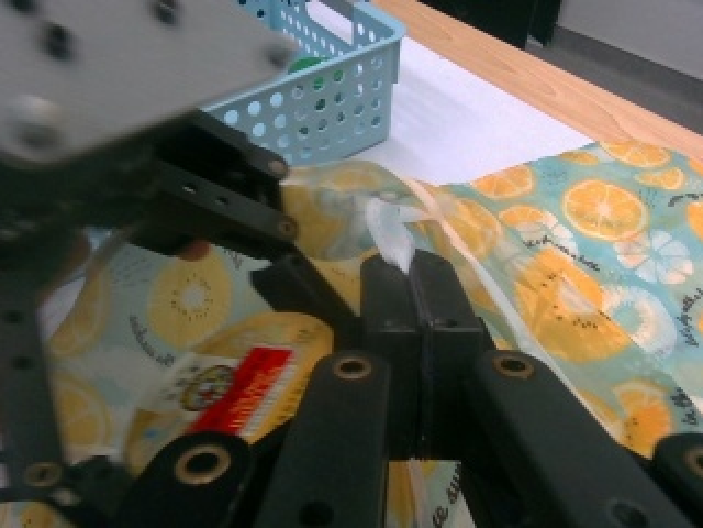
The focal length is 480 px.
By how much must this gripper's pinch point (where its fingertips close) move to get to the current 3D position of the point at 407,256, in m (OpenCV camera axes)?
(0.004, -0.008, 0.010)

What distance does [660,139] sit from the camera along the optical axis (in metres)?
0.38

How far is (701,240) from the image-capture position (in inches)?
10.70

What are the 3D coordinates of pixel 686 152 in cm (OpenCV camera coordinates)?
(26.5, -8.8, 37.1)

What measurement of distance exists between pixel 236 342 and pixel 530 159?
27.6 centimetres

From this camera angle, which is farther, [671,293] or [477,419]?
[671,293]

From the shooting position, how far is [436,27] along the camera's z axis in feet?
1.75

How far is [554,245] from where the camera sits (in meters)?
0.28

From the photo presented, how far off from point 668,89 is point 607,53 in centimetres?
23.0

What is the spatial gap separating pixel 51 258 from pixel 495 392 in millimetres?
108

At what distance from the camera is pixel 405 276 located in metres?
0.11

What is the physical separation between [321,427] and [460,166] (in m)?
0.32

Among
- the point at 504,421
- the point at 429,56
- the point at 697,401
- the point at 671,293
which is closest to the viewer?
the point at 504,421

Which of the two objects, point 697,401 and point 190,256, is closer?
point 190,256

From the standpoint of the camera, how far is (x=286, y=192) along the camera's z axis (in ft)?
0.55

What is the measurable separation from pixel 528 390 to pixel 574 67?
1807 millimetres

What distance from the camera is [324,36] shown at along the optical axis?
39.7 centimetres

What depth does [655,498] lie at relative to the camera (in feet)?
0.16

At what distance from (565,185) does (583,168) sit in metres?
0.02

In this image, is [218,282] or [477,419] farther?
[218,282]

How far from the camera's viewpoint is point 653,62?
1432 millimetres

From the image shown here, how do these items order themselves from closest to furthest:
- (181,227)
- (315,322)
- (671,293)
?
(181,227) < (315,322) < (671,293)

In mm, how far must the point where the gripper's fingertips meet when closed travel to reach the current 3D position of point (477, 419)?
45

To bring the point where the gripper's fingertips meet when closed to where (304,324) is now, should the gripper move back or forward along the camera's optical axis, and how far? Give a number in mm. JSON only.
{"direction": "forward", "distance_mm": 50}

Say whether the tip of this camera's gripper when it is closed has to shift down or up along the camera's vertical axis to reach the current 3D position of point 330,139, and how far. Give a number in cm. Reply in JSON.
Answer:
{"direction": "up", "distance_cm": 9.5}

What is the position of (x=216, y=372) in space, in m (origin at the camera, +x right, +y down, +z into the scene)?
(-0.041, 0.033, 0.147)

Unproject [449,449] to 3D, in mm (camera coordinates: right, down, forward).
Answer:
(17, 32, 82)
